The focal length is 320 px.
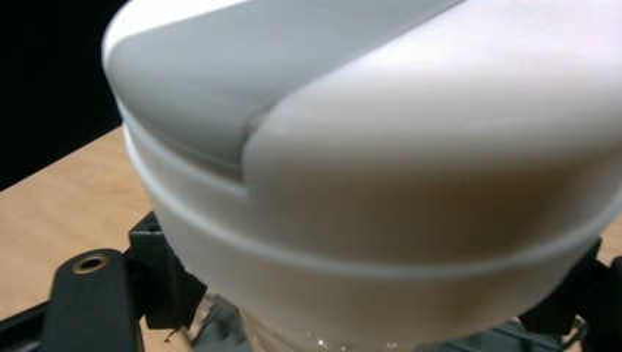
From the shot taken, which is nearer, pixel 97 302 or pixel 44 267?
pixel 97 302

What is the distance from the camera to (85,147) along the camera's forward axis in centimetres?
48.5

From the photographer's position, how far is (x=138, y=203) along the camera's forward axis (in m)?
0.376

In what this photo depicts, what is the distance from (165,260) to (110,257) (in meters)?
0.011

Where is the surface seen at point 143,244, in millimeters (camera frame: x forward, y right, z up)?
(71, -37, -15)

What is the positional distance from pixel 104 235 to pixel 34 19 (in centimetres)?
56.0

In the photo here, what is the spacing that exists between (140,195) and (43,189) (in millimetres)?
136

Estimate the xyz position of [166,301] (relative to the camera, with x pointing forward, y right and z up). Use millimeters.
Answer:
(73, -33, -29)

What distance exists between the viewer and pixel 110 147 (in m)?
0.481

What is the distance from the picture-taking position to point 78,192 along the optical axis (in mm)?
396

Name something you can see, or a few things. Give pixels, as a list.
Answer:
- lid (382, 169)

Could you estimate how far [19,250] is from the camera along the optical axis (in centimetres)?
32.4

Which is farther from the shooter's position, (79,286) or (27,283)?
(27,283)

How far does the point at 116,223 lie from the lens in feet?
1.143

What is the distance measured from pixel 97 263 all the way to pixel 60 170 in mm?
481

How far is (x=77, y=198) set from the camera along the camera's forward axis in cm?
38.7

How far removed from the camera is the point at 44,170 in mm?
438
